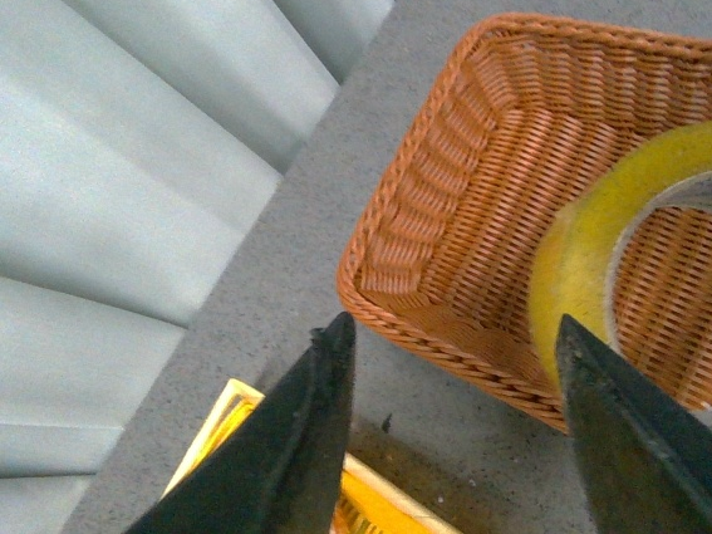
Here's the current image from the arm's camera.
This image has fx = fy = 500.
Lateral shift needed to align the end effector with the tape at (676,168)?
A) left by 7 cm B) right by 7 cm
=> B
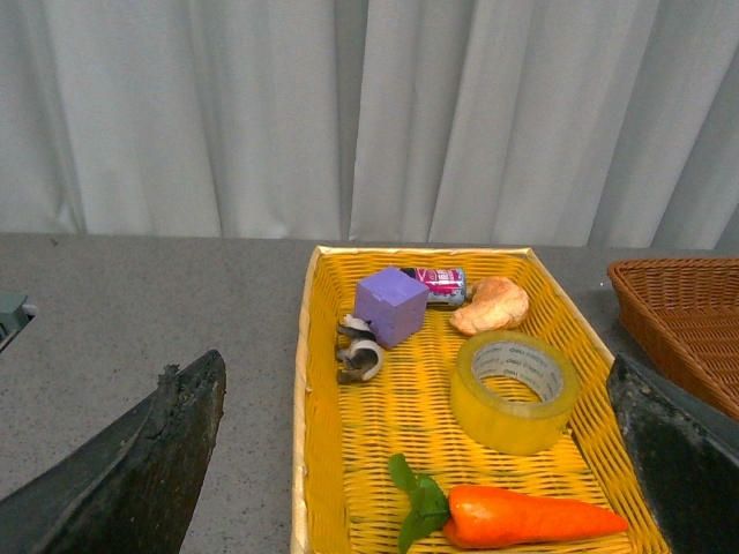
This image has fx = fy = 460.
Lateral shift needed to align the end effector with the tape at (514,427)?
A) left by 11 cm B) right by 11 cm
=> B
